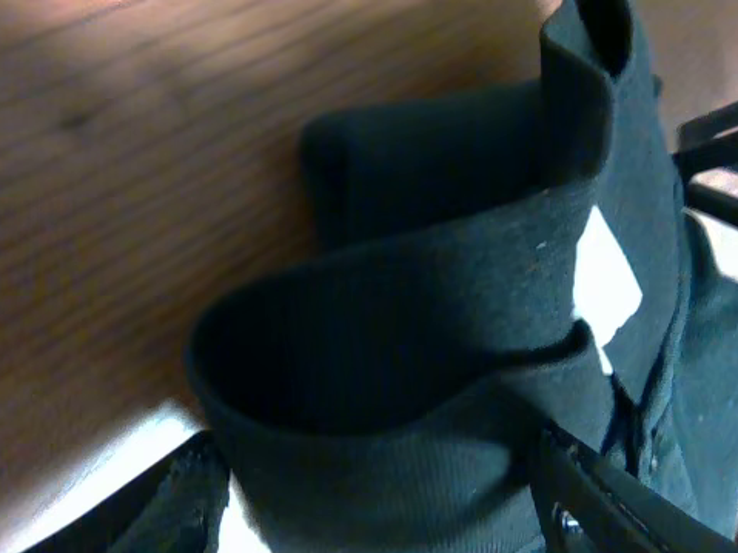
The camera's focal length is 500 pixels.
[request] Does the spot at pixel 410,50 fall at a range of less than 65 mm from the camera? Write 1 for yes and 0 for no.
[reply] 0
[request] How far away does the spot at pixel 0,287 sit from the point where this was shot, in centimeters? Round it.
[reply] 9 cm
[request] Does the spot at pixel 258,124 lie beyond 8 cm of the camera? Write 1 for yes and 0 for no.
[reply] 1
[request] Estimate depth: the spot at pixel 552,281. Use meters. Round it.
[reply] 0.09 m
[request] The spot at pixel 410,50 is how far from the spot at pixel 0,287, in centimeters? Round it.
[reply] 12 cm
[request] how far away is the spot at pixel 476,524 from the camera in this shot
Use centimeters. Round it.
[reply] 9 cm
